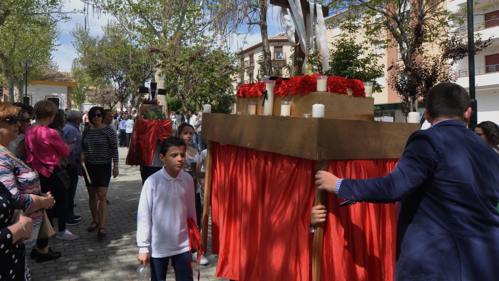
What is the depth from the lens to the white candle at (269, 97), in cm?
302.9
